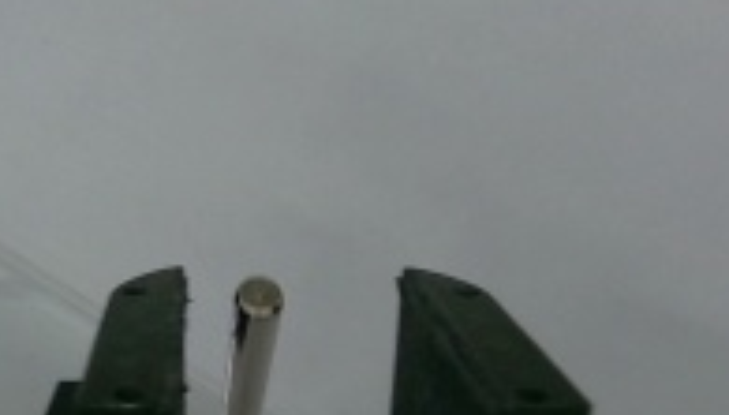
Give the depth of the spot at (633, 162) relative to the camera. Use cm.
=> 18.9
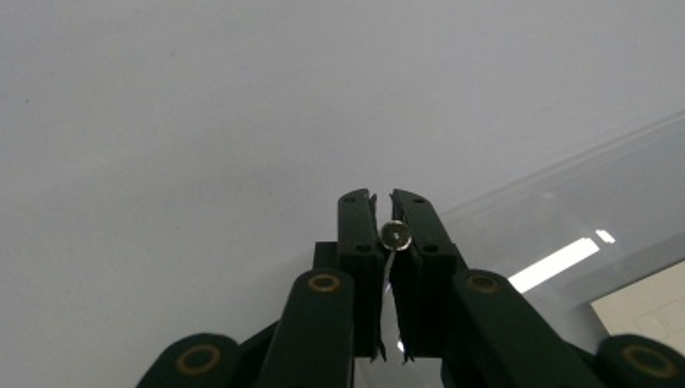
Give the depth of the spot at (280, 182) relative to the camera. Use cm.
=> 14.2
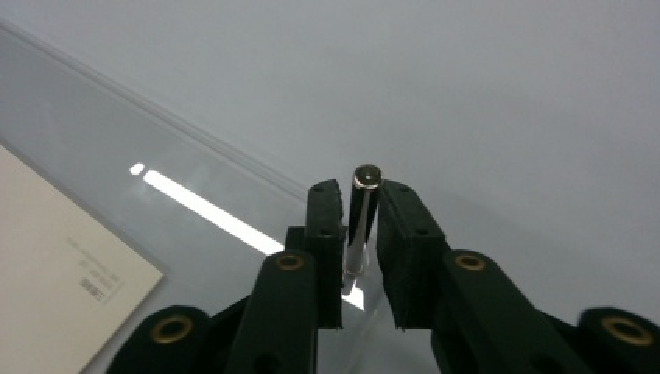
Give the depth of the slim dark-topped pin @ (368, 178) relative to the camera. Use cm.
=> 8.4
